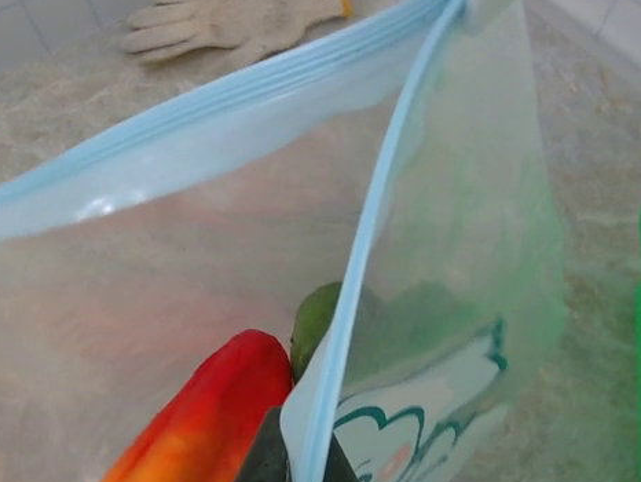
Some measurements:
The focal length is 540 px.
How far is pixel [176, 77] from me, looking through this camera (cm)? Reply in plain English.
Looks like 52.0 cm.
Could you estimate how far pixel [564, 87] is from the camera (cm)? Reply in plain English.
Depth: 49.5 cm.
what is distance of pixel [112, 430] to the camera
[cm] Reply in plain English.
It's about 35.9 cm away.
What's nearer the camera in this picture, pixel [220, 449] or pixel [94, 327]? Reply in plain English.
Pixel [220, 449] is nearer.
